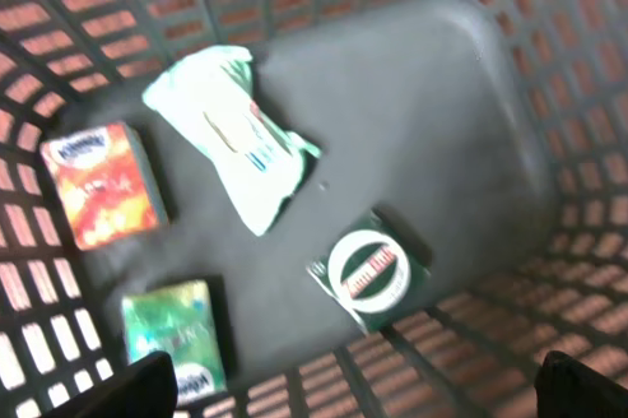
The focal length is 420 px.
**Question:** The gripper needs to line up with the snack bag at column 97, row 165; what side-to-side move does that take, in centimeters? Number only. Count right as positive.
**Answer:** -16.4

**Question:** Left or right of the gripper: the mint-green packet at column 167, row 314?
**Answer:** left

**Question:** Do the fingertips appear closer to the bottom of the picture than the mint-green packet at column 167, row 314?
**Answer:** yes

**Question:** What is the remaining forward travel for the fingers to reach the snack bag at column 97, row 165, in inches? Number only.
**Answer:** 7.2

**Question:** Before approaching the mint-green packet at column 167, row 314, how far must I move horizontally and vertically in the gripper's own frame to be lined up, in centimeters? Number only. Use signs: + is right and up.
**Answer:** (-11.7, -8.9)

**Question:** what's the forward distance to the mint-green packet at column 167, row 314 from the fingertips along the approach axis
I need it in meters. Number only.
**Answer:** 0.138

